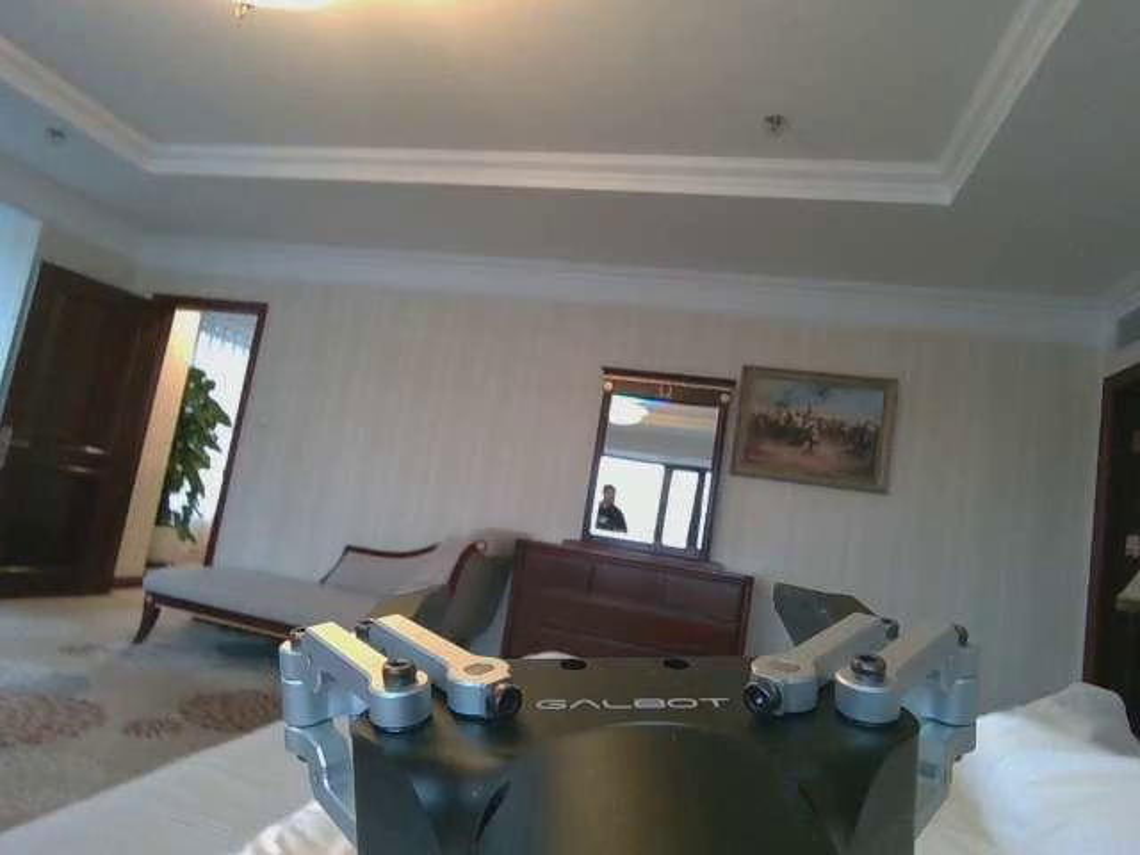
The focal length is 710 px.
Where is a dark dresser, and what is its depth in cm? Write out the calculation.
Position in the image: (624, 608)
Endpoints: (509, 597), (748, 602)
Apparent size = sqrt((748 - 509)**2 + (602 - 597)**2) = 239 px
True size ~ 113.2 cm
Distance = focal length * true size / apparent size = 710 * 113.2 / 239 = 336.3 cm
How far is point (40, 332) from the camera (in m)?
4.04
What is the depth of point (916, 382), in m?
3.60
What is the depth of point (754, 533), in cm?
366.5
